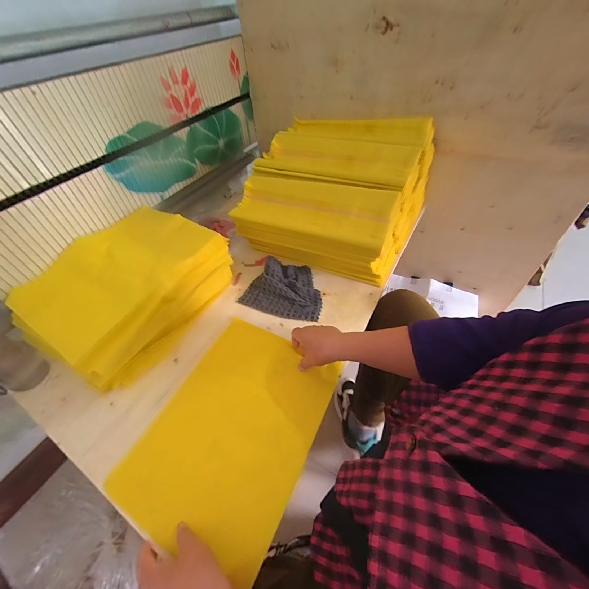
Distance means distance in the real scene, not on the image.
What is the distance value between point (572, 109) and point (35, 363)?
1299 mm

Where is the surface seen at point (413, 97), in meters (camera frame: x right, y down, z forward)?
(0.316, -0.521, 0.717)

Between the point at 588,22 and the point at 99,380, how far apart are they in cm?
114.3

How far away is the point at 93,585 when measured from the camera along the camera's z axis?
634 mm

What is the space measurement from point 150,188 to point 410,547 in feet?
2.824

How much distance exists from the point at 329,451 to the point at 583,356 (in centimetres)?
74.4

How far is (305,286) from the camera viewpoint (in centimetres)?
65.1

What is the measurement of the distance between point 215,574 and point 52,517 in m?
0.767

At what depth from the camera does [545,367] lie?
0.724 ft

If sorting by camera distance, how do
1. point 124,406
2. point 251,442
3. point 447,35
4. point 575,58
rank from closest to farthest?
point 251,442, point 124,406, point 575,58, point 447,35

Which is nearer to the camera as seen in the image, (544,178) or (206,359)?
(206,359)

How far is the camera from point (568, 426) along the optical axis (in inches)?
6.93

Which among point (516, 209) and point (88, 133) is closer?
point (88, 133)

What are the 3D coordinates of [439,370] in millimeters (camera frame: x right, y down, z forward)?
(191, 100, 358)

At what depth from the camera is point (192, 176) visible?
2.735ft

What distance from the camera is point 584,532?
14.2cm

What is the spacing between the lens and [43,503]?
0.761 metres

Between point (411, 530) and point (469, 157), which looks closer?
point (411, 530)

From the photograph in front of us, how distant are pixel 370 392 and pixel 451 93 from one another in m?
0.777

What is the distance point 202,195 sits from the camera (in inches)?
38.93

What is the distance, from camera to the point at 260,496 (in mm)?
401

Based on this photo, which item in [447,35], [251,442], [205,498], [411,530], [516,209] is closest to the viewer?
[411,530]

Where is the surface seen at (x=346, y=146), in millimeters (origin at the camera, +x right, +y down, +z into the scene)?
(124, -352, 647)
